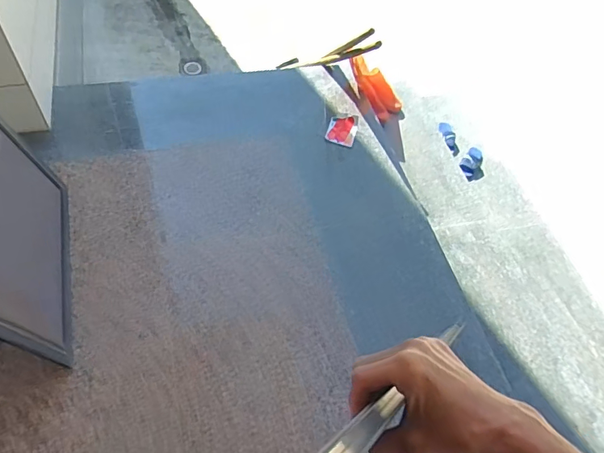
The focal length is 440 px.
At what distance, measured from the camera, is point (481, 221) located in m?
1.848

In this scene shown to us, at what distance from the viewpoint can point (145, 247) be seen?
4.993 ft

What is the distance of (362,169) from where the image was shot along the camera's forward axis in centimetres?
181.5

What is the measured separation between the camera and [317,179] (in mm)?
1781

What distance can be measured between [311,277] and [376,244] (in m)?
0.265

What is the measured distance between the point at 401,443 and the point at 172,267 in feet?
4.095

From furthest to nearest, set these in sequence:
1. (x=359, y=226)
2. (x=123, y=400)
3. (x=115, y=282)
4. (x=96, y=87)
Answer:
1. (x=96, y=87)
2. (x=359, y=226)
3. (x=115, y=282)
4. (x=123, y=400)

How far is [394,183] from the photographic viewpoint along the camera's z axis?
5.829 feet

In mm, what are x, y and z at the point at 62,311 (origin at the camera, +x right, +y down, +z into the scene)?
(-754, 267, 1329)

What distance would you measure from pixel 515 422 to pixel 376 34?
2426mm

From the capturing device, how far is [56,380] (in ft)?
4.108

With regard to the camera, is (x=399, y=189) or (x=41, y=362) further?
(x=399, y=189)

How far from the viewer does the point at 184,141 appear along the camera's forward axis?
1.802m

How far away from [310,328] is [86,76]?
6.036ft

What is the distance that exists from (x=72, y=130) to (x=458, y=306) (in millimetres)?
1614

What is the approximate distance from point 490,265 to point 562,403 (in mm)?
499

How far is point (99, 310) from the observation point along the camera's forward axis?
137.5 cm

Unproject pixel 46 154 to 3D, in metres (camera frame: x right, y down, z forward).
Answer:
(-0.980, -0.276, 1.618)

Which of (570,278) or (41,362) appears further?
(570,278)

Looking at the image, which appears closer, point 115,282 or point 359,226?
point 115,282

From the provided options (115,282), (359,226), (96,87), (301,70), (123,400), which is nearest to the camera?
(123,400)

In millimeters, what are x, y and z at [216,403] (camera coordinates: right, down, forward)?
(-258, 534, 1312)

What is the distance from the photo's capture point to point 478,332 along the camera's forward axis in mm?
1488
